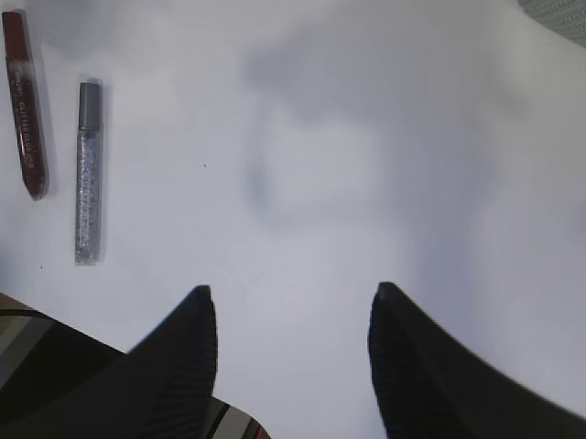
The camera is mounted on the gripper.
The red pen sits 0.294 m from the gripper's fingertips.
